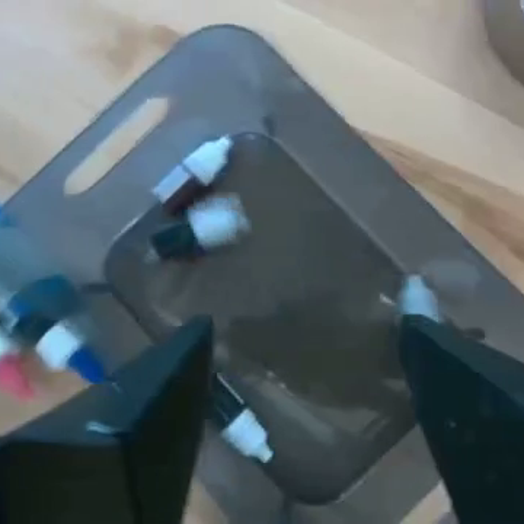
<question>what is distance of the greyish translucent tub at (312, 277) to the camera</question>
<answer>Approx. 24.7 cm.</answer>
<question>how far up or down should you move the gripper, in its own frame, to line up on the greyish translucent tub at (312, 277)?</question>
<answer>Down by 3.8 cm.</answer>
